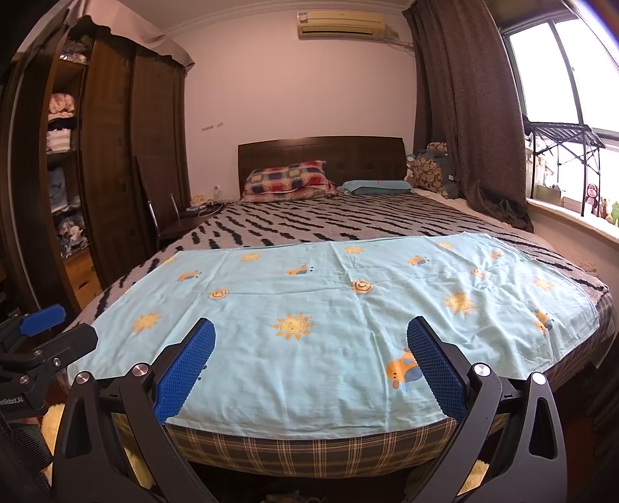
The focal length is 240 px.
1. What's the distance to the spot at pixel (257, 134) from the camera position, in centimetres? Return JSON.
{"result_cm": 188.7}
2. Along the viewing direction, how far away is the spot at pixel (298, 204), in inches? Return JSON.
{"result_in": 57.4}
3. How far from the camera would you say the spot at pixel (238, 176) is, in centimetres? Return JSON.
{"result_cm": 197.1}
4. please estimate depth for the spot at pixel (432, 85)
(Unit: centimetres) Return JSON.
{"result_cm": 142.3}
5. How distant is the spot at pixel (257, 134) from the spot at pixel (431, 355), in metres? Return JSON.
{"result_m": 2.180}
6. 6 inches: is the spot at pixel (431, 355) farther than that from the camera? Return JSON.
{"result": false}
